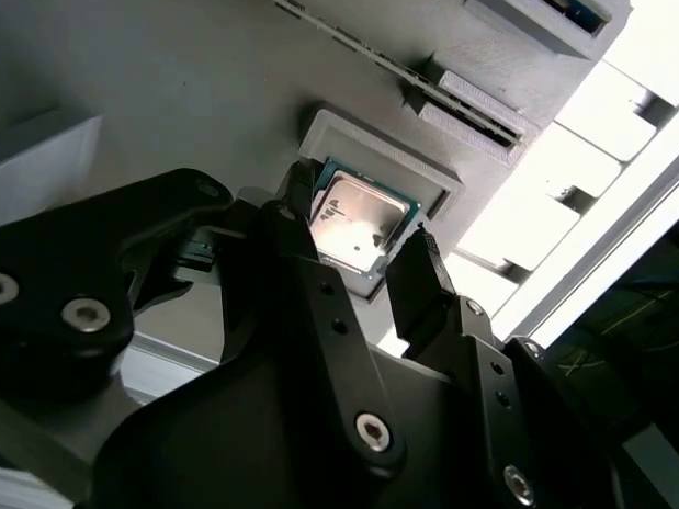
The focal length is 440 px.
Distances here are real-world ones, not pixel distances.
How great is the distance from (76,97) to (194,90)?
42mm

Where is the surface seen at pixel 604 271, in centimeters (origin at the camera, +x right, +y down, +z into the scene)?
(11.7, 0.8, 19.2)

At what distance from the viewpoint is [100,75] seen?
0.475 feet

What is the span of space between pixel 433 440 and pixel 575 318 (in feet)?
0.525

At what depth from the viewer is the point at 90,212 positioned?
0.082 metres

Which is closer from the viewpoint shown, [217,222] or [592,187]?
[217,222]

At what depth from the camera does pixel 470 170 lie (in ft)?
0.530

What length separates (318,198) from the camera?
0.507ft

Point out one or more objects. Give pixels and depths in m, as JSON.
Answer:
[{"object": "cpu", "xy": [358, 217], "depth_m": 0.158}, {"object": "grey tray", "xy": [181, 92], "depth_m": 0.148}]

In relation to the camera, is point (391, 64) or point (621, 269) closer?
point (391, 64)

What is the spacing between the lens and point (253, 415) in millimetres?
66

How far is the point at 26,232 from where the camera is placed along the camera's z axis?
71 mm

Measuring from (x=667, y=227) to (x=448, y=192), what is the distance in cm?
10.1

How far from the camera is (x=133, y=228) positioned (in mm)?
84

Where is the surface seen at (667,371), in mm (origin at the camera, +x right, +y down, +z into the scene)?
(1027, 366, 1360)

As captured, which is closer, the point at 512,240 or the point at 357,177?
the point at 357,177

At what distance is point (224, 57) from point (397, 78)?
5.8 cm

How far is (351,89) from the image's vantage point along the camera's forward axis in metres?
0.148
